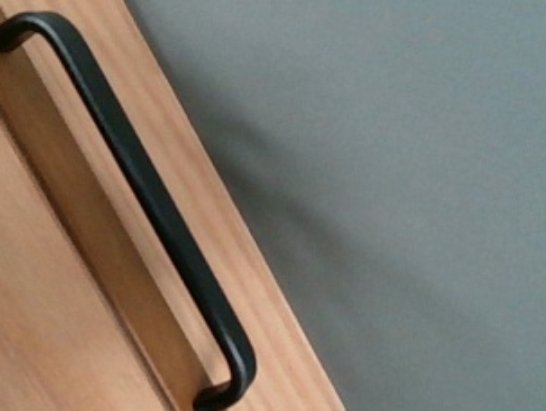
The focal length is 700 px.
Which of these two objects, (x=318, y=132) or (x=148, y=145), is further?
(x=318, y=132)

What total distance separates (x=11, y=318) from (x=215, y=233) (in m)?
0.169

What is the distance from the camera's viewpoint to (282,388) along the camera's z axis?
0.335 m

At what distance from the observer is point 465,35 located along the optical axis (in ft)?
1.085

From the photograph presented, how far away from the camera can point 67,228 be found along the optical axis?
0.222 m

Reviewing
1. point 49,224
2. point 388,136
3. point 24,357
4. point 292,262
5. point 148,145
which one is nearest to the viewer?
point 24,357

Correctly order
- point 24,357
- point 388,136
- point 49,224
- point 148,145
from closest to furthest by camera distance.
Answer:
1. point 24,357
2. point 49,224
3. point 148,145
4. point 388,136

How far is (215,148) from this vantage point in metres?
0.382

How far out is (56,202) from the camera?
22.0 cm

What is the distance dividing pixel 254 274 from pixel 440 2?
0.157m

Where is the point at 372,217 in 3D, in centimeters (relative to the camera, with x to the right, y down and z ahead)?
(5.0, 0.7, 36.7)

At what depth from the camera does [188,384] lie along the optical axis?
0.816 feet

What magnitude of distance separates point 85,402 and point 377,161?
211mm

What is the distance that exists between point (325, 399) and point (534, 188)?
0.500 ft

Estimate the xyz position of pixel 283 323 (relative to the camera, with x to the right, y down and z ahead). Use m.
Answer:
(0.005, 0.063, 0.369)

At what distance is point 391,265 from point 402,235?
0.71 inches

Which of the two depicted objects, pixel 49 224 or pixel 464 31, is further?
pixel 464 31

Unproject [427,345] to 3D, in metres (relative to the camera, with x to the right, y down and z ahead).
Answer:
(0.082, 0.076, 0.378)

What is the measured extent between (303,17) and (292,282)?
0.141 m

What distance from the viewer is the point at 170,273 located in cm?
26.8

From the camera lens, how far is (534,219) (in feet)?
1.130

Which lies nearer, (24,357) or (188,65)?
(24,357)

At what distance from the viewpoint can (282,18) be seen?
35.2 centimetres
